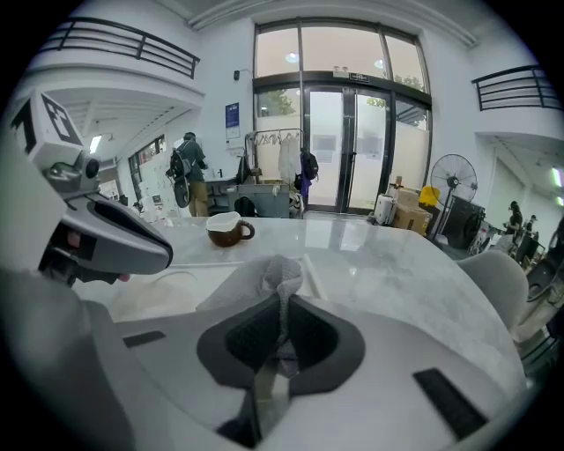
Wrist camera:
depth at the box at pixel (167, 295) (metres) ... 0.19
